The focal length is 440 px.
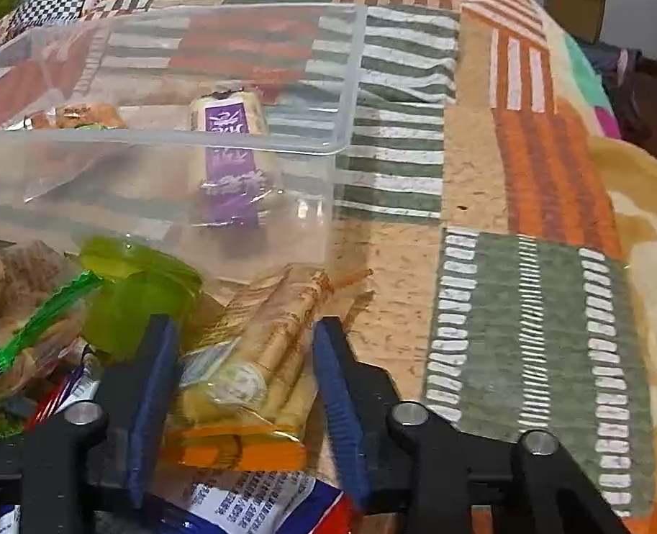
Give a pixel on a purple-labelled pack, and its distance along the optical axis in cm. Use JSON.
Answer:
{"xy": [229, 149], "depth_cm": 12.9}

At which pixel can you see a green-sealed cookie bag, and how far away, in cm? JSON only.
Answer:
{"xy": [3, 314], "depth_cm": 10.9}

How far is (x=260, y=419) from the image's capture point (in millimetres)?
105

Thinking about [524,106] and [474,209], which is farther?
[524,106]

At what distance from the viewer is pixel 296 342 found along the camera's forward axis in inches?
5.06

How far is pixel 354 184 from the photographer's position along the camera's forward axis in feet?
0.76

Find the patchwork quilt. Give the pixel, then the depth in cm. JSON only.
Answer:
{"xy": [528, 322], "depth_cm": 17.2}

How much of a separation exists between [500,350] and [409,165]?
0.12 metres

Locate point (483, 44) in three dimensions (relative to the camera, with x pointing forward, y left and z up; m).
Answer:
(0.346, -0.147, 0.191)

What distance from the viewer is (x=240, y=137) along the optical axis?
0.13 metres

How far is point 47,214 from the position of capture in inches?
6.82

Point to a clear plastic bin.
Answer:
(125, 138)

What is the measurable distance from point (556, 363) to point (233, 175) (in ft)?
0.46

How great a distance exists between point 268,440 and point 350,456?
1.22 inches

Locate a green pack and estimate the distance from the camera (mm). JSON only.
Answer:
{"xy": [139, 293], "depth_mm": 143}

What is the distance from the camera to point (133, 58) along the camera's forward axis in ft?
0.88

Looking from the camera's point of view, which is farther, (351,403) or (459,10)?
(459,10)

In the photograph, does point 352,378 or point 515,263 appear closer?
point 352,378

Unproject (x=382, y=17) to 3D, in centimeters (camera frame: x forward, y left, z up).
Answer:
(34.8, -5.6, 21.6)

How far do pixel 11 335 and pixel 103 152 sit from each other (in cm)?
7.2

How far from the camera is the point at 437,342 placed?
0.17 metres

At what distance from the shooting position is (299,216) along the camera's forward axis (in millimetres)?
150
